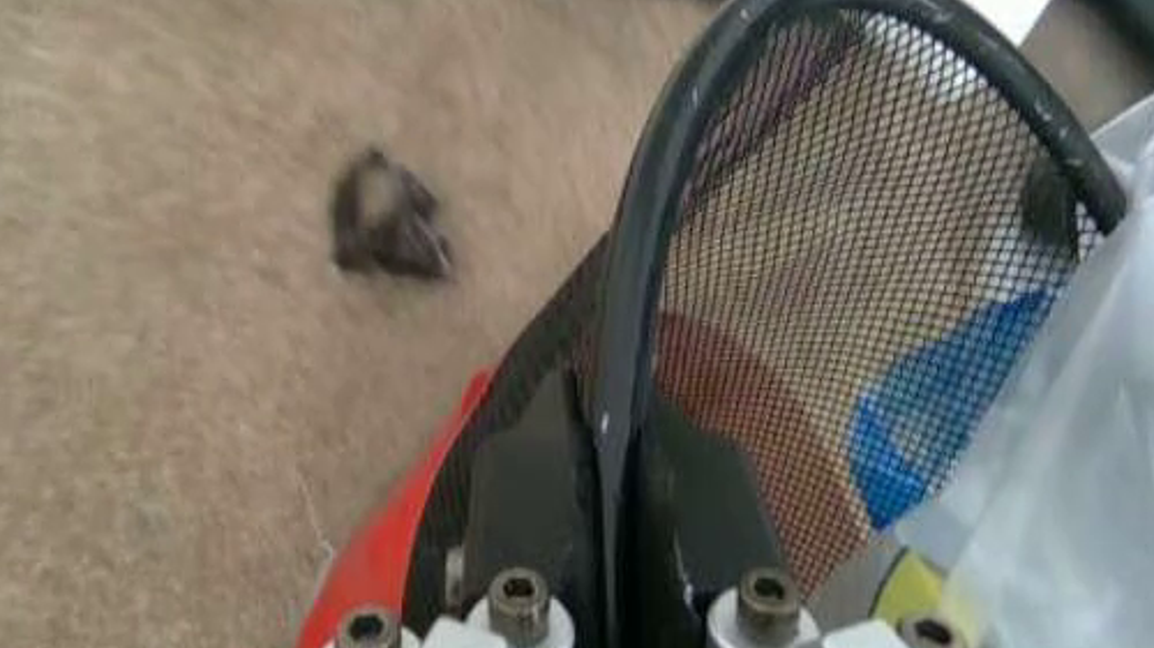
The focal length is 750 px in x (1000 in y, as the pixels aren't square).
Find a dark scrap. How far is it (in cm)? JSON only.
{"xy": [384, 208], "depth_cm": 41.3}
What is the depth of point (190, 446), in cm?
34.8
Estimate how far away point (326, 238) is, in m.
0.396
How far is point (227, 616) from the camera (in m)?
0.344
